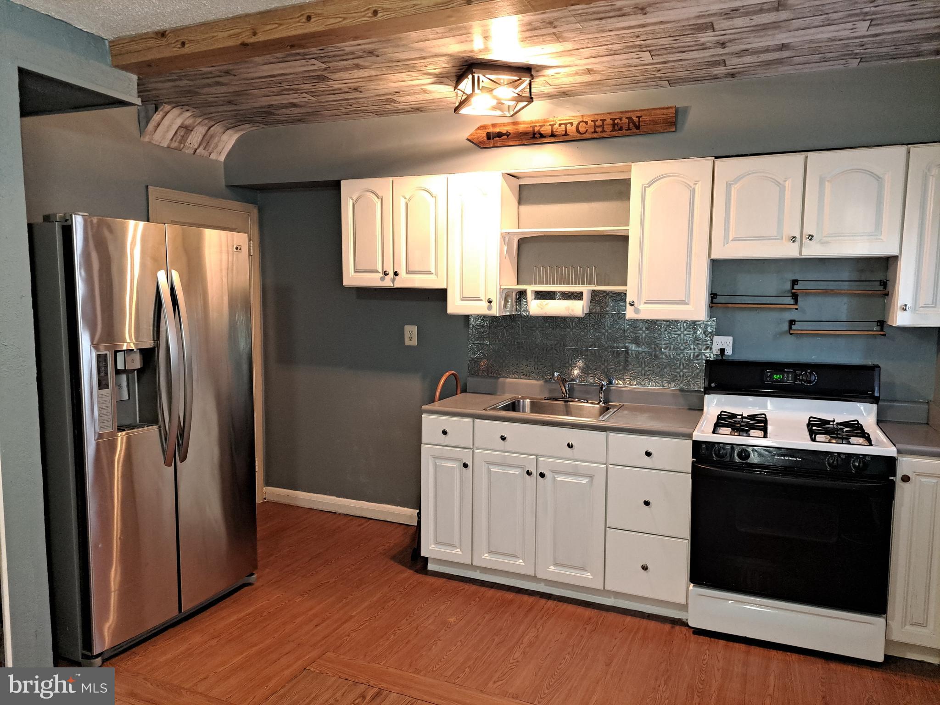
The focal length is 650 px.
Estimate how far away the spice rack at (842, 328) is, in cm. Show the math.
Opposite edges: (787, 327), (884, 328)
Real span ≈ 46.6 cm
Span in pixels = √((884 - 787)² + (328 - 327)²) = 97 px
Depth = focal length · real span / span in pixels = 650 · 46.6 / 97 = 312.3 cm
